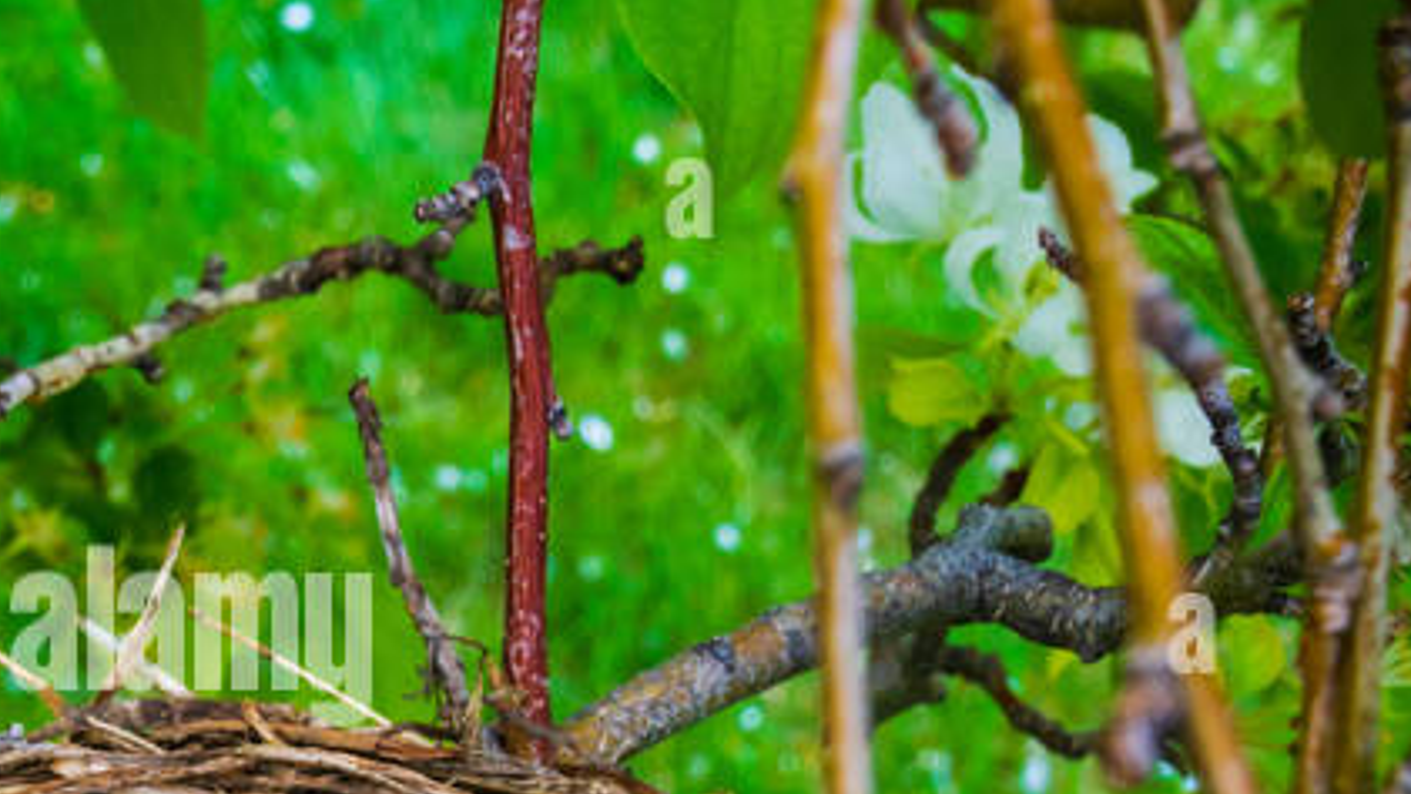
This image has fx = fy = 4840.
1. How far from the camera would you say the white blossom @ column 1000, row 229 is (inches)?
about 16.5 inches
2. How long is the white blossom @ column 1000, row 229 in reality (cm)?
about 4.3 centimetres
